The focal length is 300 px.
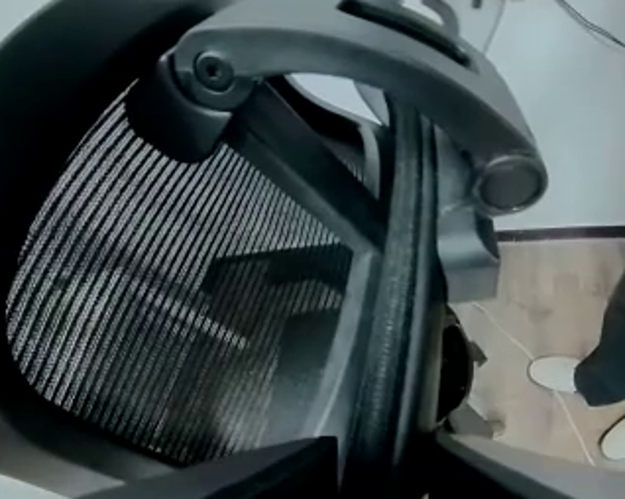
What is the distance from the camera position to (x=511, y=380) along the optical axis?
2.653ft

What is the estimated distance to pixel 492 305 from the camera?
3.298 ft

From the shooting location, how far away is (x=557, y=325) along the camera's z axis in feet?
2.68

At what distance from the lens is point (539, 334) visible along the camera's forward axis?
0.84 m

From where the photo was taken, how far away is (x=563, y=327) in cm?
80.1

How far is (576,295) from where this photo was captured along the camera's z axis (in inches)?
32.70

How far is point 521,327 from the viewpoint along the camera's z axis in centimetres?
89.2
